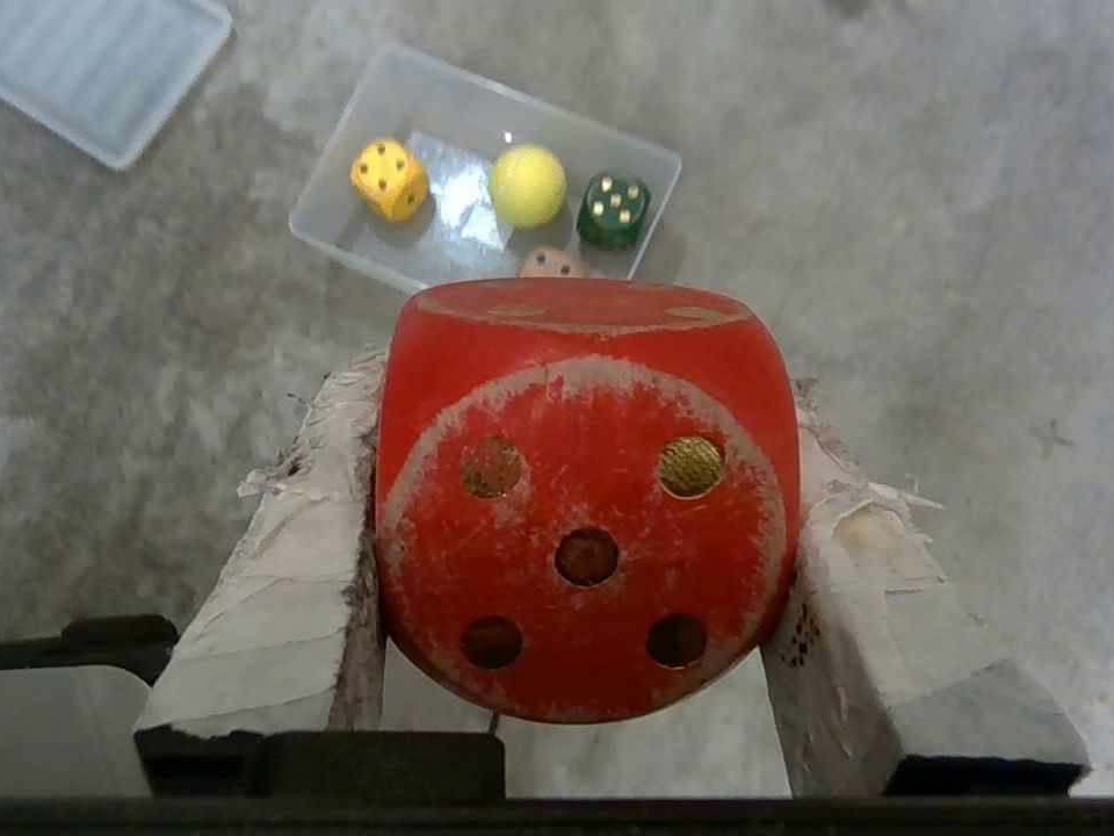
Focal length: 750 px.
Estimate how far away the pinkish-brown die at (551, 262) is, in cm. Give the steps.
Real size ≈ 4.6 cm
Opposite edges: (523, 262), (581, 262)
Size in the image = 581 − 523 = 58 px
Distance = focal length × real size / size in the image = 750 × 4.6 / 58 = 59.5 cm
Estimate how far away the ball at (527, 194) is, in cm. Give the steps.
Real size ≈ 6.4 cm
Opposite edges: (527, 145), (527, 226)
Size in the image = 226 − 145 = 81 px
Distance = focal length × real size / size in the image = 750 × 6.4 / 81 = 59.3 cm
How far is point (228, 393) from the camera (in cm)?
64.5
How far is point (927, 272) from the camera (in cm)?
61.4
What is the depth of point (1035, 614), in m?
0.57
